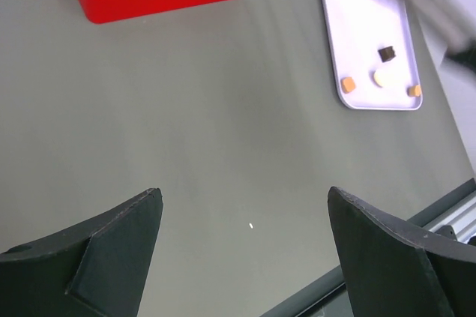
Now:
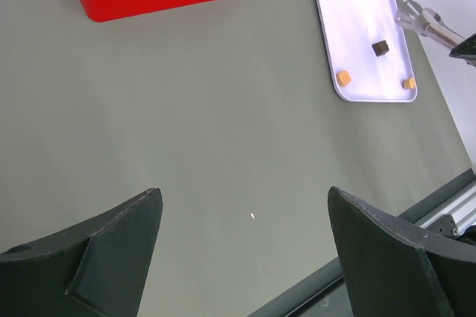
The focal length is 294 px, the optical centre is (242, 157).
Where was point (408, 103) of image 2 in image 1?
[412, 111]
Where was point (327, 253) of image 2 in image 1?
[326, 263]
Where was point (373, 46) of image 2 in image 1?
[379, 51]
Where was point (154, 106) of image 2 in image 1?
[154, 112]
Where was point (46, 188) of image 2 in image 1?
[41, 196]
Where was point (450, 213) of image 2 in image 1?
[450, 224]
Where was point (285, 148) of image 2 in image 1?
[286, 156]
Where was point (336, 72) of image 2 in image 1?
[340, 78]
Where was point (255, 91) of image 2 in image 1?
[258, 98]
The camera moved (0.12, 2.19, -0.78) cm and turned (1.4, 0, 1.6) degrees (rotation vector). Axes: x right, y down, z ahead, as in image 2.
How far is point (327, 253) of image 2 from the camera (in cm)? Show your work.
Same point in image 1: (326, 263)
Lens distortion: small
Without the rotation = (326, 263) rotated by (-1.4, 0, -1.6) degrees = (330, 269)
Disparity in y = 269 - 253 = 16 px
Pixels from centre = 269 - 157 = 112 px
Depth = (focal length * move down - pixels from centre * move ahead) / disparity = (294 * 2.19 - 112 * (-0.78)) / 16 = (643.86 - (-87.36)) / 16 = 731.22 / 16 = 45.7 cm
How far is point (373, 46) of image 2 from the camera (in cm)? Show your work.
Same point in image 1: (379, 51)
Lens distortion: small
Without the rotation = (379, 51) rotated by (-1.4, 0, -1.6) degrees = (375, 55)
Disparity in y = 55 - 46 = 9 px, too small to triangulate
Depth ~ 59.2 cm
